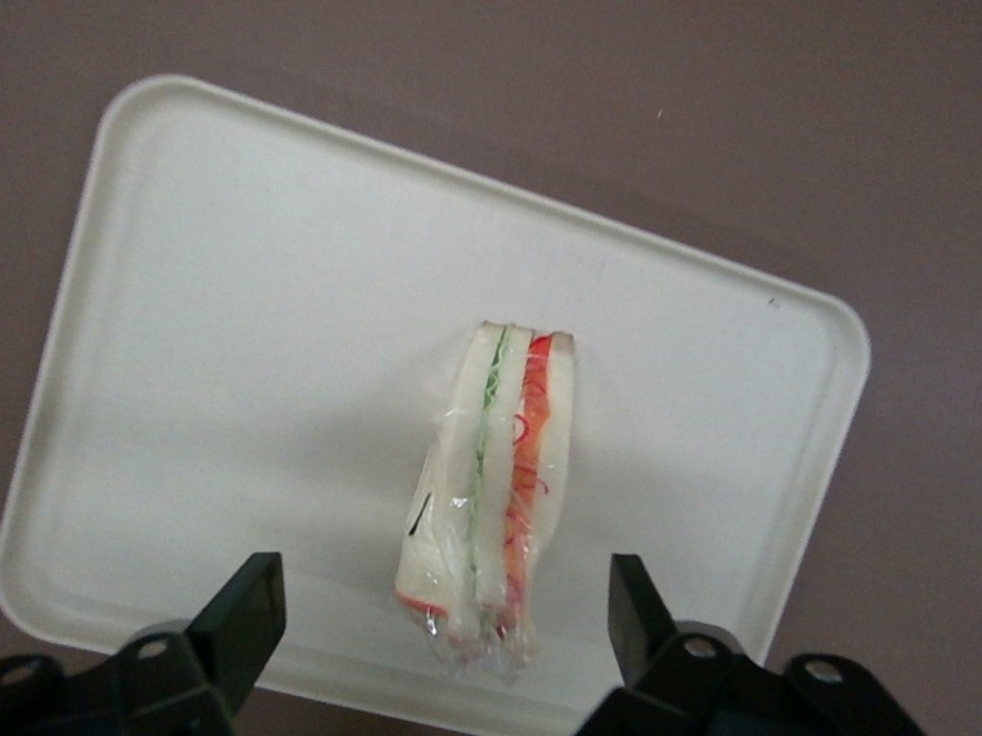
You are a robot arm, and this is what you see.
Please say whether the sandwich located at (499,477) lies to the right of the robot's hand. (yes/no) yes
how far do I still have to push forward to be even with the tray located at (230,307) 12.6 centimeters
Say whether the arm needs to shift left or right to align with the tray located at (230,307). left
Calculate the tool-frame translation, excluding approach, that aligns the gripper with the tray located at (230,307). 11.0 centimeters to the left; 6.4 centimeters up
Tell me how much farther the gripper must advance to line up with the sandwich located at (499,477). 8.2 centimeters
